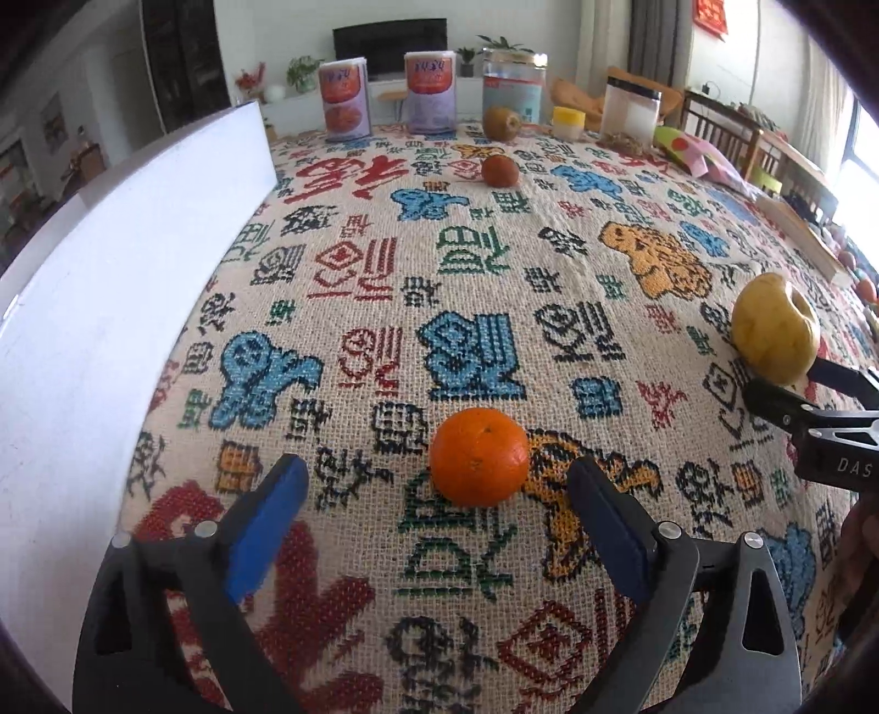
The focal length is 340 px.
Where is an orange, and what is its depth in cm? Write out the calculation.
Location: (478, 458)
Opposite edges: (428, 457), (529, 457)
Apparent span = 529 − 428 = 101 px
Real span ≈ 3.1 cm
Depth = focal length × real span ÷ apparent span = 340 × 3.1 ÷ 101 = 10.4 cm
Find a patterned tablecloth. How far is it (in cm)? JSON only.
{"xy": [472, 247], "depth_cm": 20.0}
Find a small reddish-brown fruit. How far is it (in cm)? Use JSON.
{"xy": [500, 170], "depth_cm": 24.3}
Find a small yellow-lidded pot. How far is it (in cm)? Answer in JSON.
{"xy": [569, 122], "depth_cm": 35.2}
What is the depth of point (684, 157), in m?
0.33
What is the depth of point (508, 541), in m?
0.10
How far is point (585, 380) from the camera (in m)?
0.14
